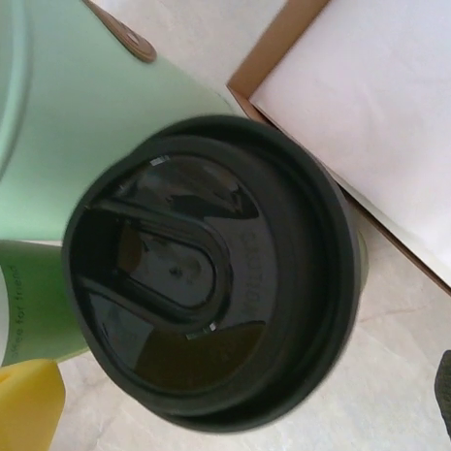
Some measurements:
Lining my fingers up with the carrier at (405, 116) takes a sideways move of 6.0 cm to the right.
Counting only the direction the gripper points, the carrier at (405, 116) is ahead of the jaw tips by 8.5 cm.
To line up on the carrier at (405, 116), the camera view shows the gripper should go up.
